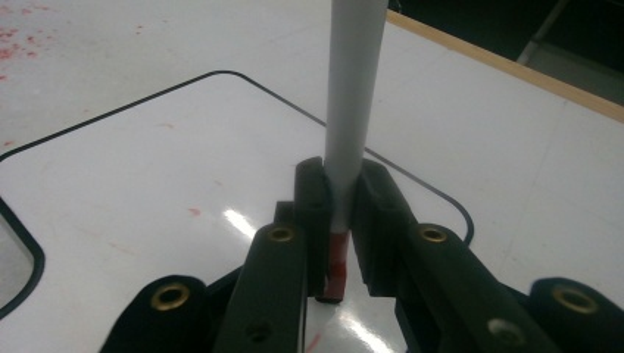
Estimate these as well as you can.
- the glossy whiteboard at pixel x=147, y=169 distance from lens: 16.6 centimeters.
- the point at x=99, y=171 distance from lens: 16.1 centimeters.
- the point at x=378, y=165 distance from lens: 9.6 centimeters.
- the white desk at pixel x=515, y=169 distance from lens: 21.7 centimeters.
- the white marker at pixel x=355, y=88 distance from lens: 7.3 centimeters.
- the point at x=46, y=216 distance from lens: 14.0 centimeters.
